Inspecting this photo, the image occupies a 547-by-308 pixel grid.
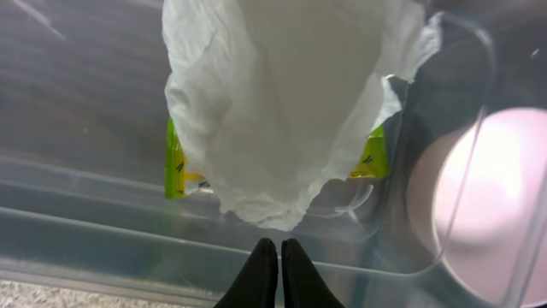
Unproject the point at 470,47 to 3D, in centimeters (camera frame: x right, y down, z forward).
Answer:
(15.0, -8.3, 21.1)

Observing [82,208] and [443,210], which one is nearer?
[82,208]

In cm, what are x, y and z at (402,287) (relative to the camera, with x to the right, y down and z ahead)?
(9.4, 9.9, 20.6)

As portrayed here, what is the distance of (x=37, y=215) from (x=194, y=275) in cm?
10.6

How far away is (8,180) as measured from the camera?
0.172 m

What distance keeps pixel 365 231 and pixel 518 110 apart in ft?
0.408

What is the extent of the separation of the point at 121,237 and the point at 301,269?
0.511 feet

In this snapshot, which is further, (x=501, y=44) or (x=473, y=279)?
(x=501, y=44)

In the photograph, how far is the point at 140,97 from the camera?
0.182m

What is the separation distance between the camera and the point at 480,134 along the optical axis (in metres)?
0.199

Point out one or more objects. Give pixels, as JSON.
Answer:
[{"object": "napkin", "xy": [282, 102]}]

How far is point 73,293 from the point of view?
0.176 meters

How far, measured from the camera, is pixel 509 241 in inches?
7.92

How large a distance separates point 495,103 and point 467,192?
7.3 centimetres

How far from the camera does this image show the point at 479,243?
20.8cm

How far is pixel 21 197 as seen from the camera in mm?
173

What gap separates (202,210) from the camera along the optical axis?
188 millimetres
